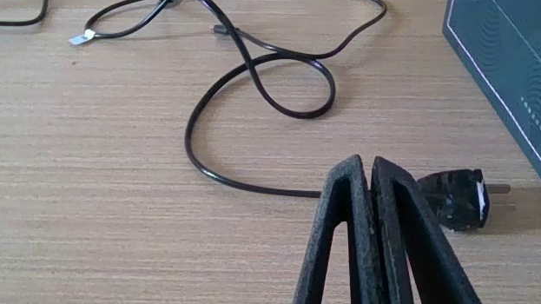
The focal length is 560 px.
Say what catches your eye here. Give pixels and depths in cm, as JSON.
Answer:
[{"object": "chunky black plug", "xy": [458, 199], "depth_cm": 27.3}]

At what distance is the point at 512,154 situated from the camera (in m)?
0.32

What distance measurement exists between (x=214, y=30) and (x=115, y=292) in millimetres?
221

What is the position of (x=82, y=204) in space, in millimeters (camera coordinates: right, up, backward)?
(-101, -29, -311)

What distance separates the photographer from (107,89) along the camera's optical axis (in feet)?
1.26

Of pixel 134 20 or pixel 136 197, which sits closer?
pixel 136 197

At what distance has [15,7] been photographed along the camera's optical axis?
47.1 centimetres

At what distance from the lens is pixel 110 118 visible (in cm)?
36.3

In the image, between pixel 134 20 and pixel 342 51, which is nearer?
pixel 342 51

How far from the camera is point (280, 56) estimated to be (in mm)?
393

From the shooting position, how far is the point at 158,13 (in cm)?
45.1

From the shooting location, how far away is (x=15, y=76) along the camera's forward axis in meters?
0.40

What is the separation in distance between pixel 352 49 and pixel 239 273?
20.0 cm

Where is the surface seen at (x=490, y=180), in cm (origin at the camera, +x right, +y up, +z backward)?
(12.2, -1.6, -30.4)

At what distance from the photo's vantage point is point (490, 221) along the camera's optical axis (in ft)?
0.93

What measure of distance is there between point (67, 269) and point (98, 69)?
168 mm

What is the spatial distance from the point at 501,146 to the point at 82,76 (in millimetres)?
278

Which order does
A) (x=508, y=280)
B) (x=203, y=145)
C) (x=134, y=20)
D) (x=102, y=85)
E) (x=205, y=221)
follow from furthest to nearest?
(x=134, y=20), (x=102, y=85), (x=203, y=145), (x=205, y=221), (x=508, y=280)
